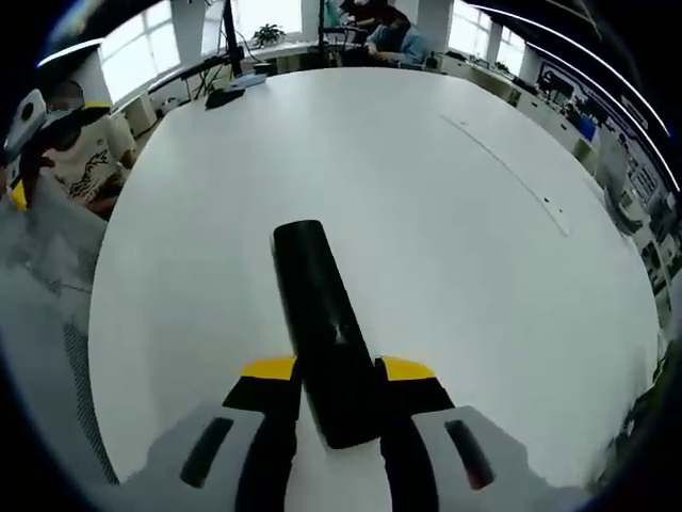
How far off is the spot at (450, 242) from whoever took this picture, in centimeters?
About 17.1 cm from the camera.
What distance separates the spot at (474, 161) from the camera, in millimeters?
242 mm or so.
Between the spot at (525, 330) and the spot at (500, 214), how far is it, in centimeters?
Straight line: 12.3 cm.
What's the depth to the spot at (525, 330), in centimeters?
I'd estimate 12.7 cm.
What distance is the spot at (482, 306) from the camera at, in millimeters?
Depth: 141 mm.
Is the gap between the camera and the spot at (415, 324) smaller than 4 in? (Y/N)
N
